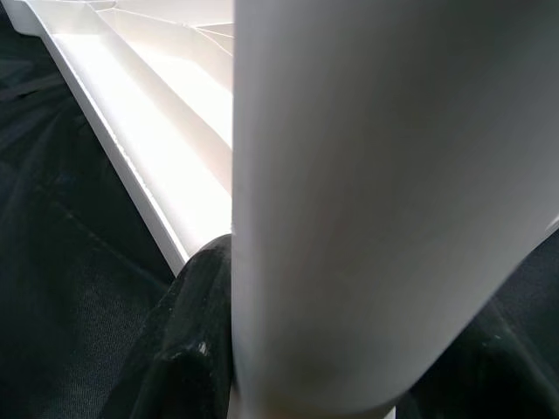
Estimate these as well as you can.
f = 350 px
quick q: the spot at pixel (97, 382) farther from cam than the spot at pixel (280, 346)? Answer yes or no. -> yes
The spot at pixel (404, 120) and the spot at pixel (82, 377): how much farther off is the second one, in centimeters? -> 7.6 cm
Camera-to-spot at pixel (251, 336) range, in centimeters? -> 6.1 cm
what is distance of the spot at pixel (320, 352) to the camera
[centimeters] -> 5.6 cm
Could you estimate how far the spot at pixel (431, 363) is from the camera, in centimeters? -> 5.9 cm
